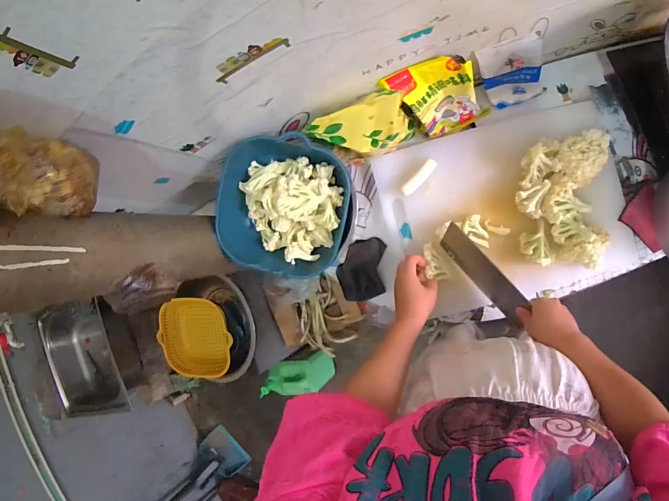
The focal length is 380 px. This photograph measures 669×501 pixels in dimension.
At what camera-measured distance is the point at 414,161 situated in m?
0.656

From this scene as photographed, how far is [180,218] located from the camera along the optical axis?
0.552 metres

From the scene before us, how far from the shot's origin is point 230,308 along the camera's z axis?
3.914 ft

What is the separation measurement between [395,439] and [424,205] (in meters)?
0.455

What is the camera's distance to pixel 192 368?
102.9cm

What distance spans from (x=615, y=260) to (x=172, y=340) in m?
1.166

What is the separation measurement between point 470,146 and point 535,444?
52.3 cm

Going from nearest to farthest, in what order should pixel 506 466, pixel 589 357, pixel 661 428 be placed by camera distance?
pixel 506 466 → pixel 661 428 → pixel 589 357

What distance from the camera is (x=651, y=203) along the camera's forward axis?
50.6 centimetres

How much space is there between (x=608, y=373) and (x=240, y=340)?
1.008m

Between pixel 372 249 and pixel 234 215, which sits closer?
pixel 234 215

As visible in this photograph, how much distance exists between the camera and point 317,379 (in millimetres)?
1270

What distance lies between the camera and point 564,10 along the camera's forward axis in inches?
15.47

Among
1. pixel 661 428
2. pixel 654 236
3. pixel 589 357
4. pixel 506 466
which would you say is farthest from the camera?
pixel 654 236

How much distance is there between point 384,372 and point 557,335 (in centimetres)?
23.8

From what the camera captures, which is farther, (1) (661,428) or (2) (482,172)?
(2) (482,172)

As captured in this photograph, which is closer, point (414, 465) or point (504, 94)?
point (414, 465)

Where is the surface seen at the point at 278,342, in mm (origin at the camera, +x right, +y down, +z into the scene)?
(-207, 322, 1303)

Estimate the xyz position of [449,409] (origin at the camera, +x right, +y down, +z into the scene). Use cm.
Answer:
(9.8, 14.6, 31.0)

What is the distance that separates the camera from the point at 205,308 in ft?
3.302

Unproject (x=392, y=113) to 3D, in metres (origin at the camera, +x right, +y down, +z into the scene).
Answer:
(0.081, -0.206, 0.536)

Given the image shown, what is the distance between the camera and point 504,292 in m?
0.647

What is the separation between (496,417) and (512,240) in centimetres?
40.5
